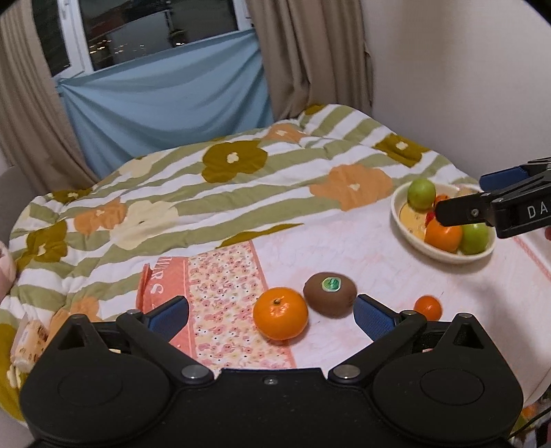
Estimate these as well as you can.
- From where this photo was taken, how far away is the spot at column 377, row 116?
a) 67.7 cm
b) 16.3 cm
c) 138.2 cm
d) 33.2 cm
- c) 138.2 cm
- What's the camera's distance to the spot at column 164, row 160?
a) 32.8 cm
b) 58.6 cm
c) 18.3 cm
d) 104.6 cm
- d) 104.6 cm
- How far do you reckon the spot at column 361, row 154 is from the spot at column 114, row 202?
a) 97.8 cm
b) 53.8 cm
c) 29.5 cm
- a) 97.8 cm
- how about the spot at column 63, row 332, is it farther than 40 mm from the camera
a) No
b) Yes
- b) Yes
